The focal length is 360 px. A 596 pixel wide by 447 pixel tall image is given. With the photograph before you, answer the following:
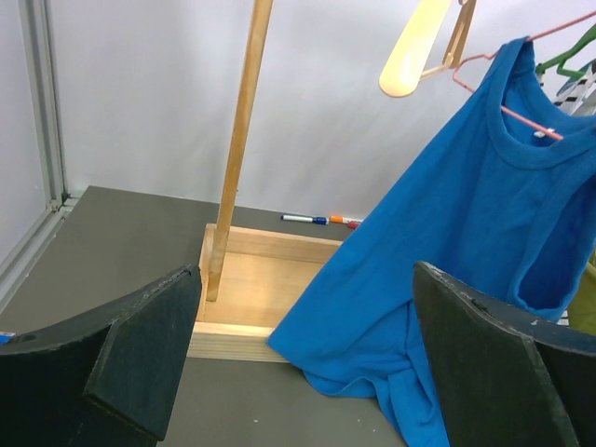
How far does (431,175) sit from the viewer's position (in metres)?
0.376

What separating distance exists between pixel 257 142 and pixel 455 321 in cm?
67.0

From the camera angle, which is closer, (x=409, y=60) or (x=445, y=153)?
(x=409, y=60)

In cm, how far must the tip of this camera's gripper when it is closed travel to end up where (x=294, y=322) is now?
30.3

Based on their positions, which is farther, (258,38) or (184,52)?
(184,52)

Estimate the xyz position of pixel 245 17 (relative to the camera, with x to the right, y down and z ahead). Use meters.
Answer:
(-0.096, -0.348, 0.607)

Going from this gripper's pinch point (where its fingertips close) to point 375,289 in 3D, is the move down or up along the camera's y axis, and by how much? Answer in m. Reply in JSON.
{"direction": "down", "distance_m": 0.055}

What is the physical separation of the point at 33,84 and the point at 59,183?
0.190 meters

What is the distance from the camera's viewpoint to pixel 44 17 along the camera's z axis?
55.9 centimetres

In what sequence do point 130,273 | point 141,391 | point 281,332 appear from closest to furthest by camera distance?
point 141,391, point 281,332, point 130,273

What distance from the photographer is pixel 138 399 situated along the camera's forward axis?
3.75 inches

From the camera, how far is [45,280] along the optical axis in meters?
0.510

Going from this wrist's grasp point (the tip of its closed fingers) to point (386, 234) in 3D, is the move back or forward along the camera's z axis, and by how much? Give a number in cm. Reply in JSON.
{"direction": "forward", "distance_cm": 25.1}

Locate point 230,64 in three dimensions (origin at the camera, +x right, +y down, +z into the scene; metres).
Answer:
(-0.129, -0.284, 0.644)

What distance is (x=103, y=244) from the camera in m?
0.599

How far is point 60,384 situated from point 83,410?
1.1 centimetres

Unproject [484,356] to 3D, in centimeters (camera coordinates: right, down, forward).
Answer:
(4.4, 3.2, 8.8)

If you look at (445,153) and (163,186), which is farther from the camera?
(163,186)

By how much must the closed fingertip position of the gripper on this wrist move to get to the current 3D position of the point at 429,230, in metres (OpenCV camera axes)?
(0.136, -0.012, 0.243)

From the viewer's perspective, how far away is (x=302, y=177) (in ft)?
2.597

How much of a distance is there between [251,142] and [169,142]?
160mm

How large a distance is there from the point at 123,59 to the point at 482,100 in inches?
22.52

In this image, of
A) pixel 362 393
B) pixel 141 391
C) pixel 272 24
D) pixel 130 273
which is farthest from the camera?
pixel 272 24

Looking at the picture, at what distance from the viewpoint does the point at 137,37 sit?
0.601 meters

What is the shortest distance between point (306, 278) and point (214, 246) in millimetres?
211

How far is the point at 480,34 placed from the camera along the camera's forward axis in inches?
26.61

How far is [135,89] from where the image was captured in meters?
0.645
